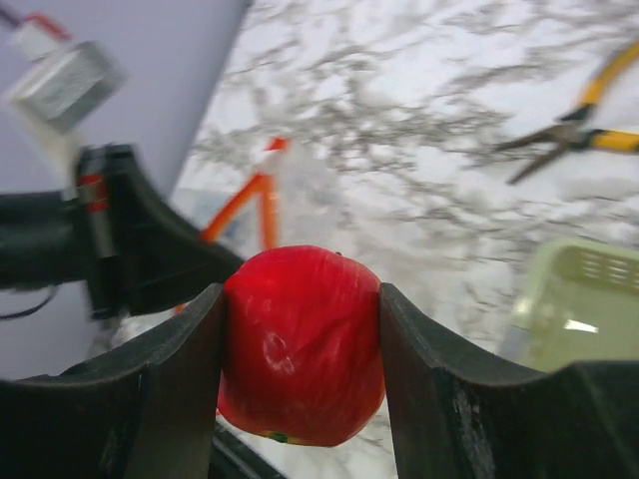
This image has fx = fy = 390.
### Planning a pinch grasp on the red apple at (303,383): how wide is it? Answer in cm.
5.0 centimeters.

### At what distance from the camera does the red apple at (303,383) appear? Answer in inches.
4.6 inches.

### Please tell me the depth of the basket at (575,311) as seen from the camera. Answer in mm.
303 millimeters.

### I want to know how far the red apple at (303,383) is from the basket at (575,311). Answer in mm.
277 millimeters.

